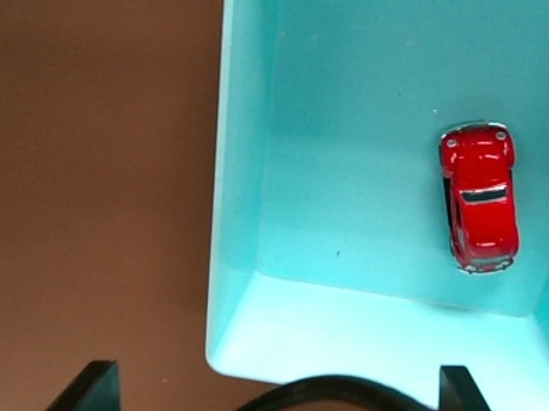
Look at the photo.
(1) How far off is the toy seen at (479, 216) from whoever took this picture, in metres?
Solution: About 0.351 m
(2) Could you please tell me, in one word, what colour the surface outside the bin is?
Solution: Brown
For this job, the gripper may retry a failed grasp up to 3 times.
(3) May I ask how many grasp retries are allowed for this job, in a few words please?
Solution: Up to 3 retries
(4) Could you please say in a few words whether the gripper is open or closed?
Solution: It is open.
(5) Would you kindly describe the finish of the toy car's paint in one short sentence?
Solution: The toy car's paint is smooth and glossy.
